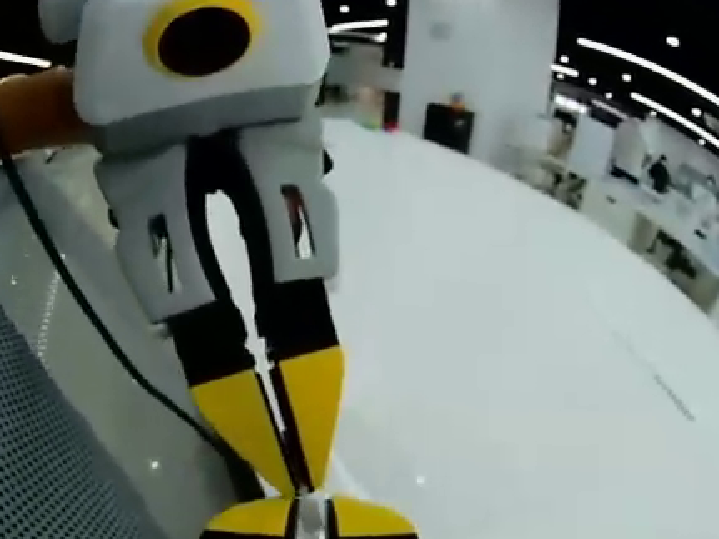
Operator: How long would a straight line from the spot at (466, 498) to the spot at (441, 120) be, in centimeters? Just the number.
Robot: 273.7
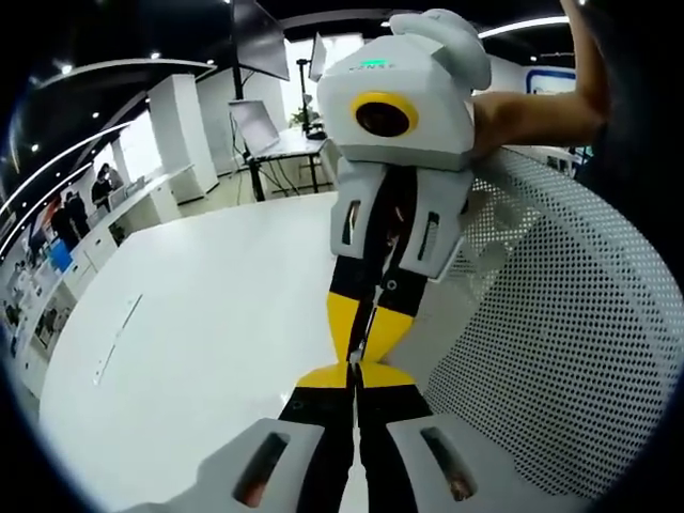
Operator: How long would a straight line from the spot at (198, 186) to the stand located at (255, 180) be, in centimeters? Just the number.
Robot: 358.4
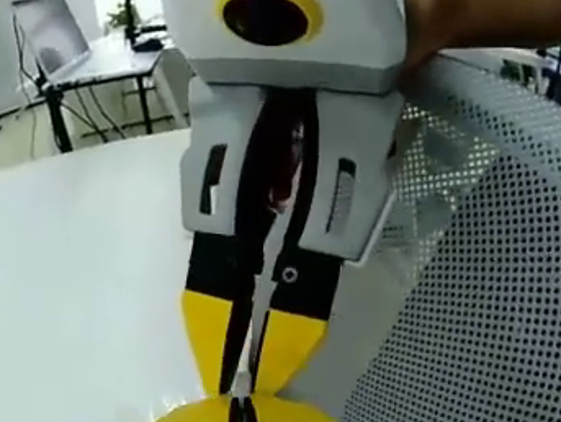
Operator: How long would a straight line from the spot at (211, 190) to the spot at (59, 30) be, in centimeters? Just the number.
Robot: 96.0
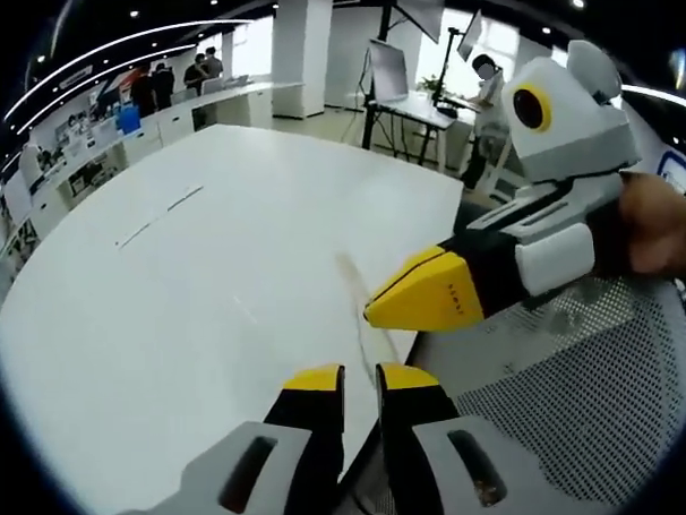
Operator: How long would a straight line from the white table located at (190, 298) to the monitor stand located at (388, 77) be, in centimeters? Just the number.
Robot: 91.3
